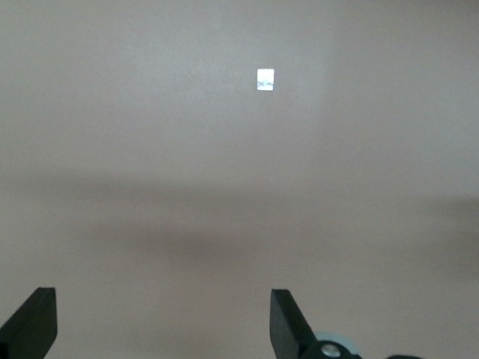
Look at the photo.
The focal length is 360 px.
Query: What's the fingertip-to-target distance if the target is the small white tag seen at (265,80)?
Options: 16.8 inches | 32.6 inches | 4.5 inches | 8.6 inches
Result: 16.8 inches
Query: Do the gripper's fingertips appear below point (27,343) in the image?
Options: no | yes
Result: no
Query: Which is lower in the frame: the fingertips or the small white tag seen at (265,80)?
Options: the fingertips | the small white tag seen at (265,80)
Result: the fingertips
